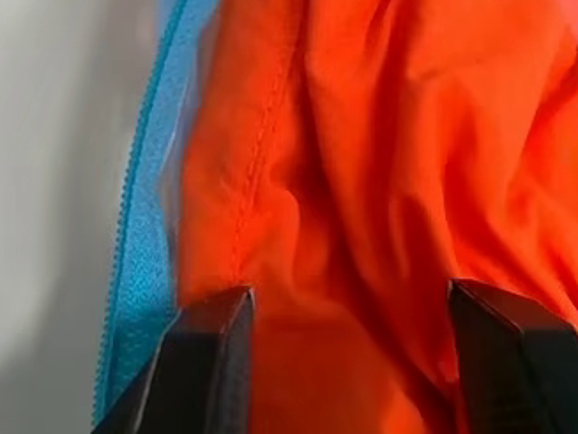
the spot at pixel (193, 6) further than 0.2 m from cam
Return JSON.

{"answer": false}

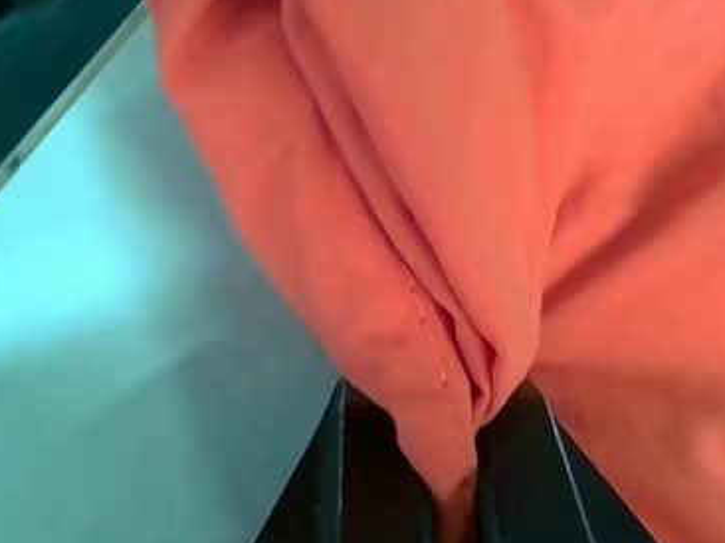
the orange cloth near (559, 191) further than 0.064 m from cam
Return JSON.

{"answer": true}

